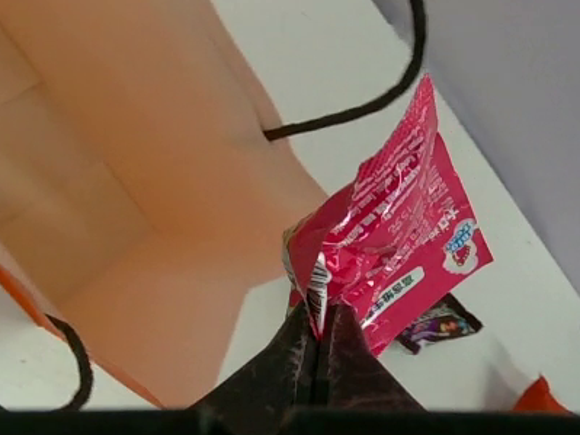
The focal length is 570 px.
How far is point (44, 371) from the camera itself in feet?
1.40

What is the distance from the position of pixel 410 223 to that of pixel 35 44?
1.059 feet

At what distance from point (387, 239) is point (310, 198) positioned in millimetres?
83

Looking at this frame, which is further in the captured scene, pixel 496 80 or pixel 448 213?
pixel 496 80

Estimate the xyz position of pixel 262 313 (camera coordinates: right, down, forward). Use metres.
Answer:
(-0.025, 0.089, 0.531)

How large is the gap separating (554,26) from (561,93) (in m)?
0.08

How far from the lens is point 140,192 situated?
0.45m

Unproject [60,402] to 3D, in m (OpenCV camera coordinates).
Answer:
(-0.170, 0.138, 0.433)

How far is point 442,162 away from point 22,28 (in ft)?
1.07

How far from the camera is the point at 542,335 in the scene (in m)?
0.80

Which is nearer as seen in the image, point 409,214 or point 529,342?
point 409,214

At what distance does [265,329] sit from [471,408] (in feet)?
1.11

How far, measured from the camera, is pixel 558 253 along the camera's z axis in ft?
2.66

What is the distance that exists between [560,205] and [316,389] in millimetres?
729

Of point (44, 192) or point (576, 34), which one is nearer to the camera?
point (44, 192)

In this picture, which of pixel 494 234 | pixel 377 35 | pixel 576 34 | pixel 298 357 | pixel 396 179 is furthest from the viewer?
pixel 494 234

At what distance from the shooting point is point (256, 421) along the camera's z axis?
0.07m

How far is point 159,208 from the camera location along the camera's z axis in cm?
44.3

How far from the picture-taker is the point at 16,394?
41.7cm

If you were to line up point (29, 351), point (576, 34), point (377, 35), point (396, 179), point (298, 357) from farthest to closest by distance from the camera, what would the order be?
point (377, 35) > point (576, 34) > point (29, 351) > point (396, 179) > point (298, 357)

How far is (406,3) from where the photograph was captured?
0.62m

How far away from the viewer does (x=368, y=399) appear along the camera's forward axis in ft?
0.27

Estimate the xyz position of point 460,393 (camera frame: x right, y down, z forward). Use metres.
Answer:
(0.214, 0.221, 0.688)
